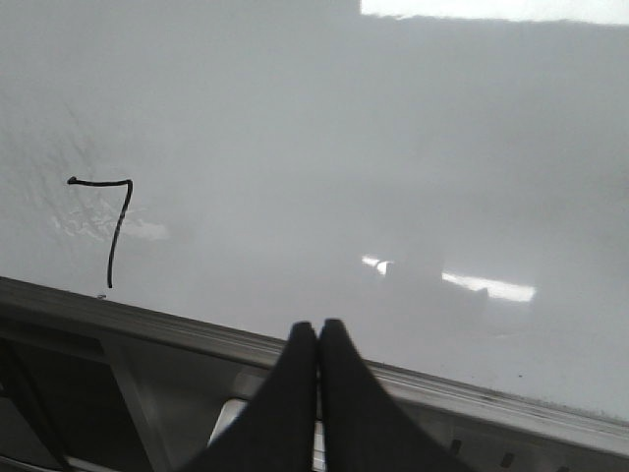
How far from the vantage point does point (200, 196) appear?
321mm

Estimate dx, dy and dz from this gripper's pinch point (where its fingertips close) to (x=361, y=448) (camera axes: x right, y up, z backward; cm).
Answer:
(0.5, 0.2, 5.2)

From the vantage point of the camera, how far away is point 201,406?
1.501 feet

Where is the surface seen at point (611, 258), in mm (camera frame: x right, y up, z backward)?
(160, -18, -266)

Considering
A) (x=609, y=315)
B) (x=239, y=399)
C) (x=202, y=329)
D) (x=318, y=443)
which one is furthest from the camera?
(x=239, y=399)

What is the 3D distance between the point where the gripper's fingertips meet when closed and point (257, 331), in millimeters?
201

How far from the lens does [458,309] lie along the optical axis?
0.284 metres

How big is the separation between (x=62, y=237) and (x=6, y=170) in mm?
68

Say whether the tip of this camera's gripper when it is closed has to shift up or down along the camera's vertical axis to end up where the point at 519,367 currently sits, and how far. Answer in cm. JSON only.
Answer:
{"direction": "down", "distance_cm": 4.9}

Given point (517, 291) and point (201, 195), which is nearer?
point (517, 291)

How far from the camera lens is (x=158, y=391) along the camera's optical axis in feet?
1.507

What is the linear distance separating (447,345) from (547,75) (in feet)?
0.539

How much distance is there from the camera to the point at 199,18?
0.320m

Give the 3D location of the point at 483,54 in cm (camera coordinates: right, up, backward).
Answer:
(9.5, 9.9, -28.0)

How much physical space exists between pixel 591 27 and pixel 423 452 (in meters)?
0.282

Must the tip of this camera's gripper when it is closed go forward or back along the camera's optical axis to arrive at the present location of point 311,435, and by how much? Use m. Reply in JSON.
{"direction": "back", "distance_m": 0.044}

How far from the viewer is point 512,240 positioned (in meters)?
0.277

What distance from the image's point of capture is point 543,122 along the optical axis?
27.3cm

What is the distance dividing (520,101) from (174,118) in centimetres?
21.7

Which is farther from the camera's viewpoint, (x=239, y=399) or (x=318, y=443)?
(x=239, y=399)

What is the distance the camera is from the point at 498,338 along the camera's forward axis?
0.913 feet

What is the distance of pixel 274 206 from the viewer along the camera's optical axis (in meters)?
0.309

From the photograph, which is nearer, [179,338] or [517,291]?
[517,291]

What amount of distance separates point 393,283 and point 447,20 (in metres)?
0.159

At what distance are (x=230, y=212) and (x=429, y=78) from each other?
0.492 ft

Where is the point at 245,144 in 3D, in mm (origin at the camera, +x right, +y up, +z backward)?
(-48, 53, -314)

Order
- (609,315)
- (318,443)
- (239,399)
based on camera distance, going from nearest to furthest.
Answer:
(609,315) → (318,443) → (239,399)
